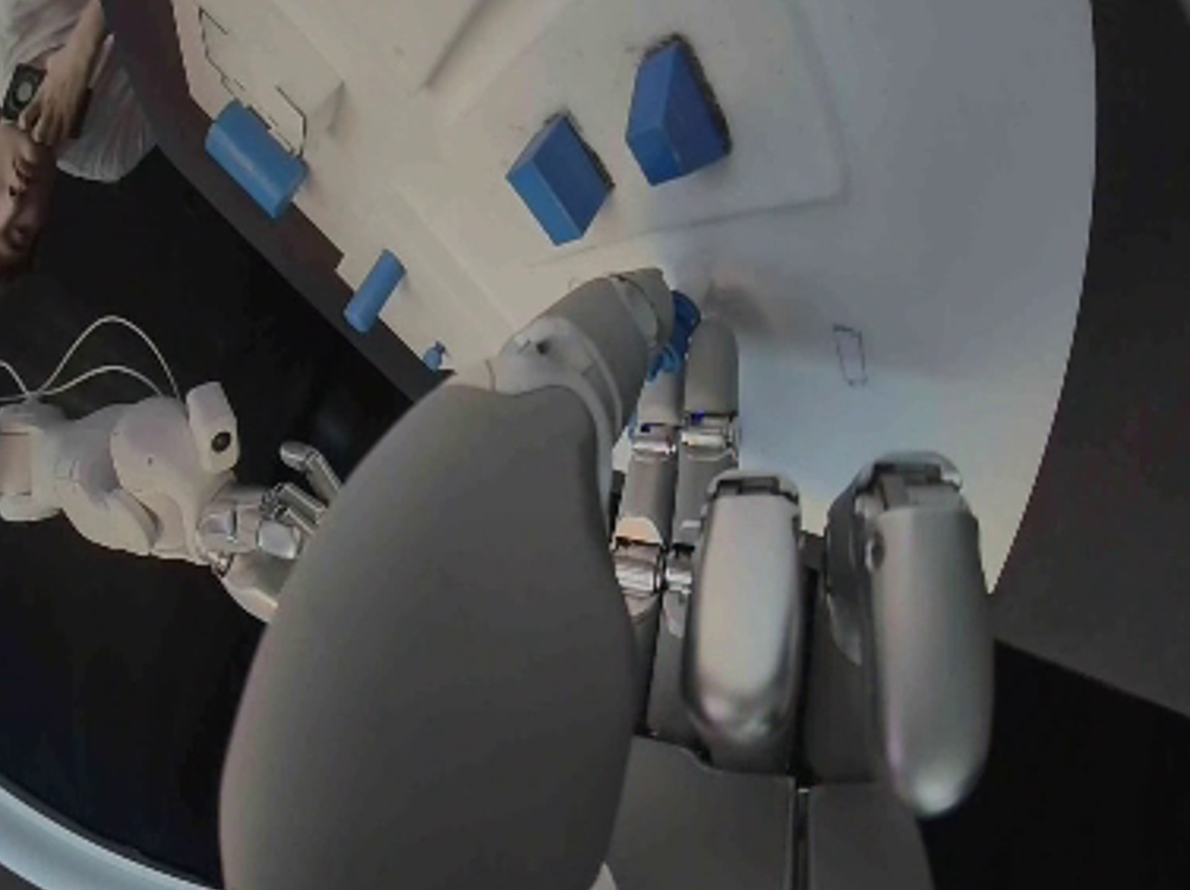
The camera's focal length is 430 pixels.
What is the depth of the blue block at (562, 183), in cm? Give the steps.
Actual size ≈ 2.2 cm
Edges: (532, 141), (589, 220)
Size in the image = √((589 − 532)² + (220 − 141)²) = 97 px
Distance from the camera = focal length × actual size ÷ size in the image = 430 × 2.2 ÷ 97 = 9.8 cm
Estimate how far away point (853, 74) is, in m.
0.053
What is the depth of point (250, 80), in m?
0.133
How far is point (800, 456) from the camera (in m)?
0.158
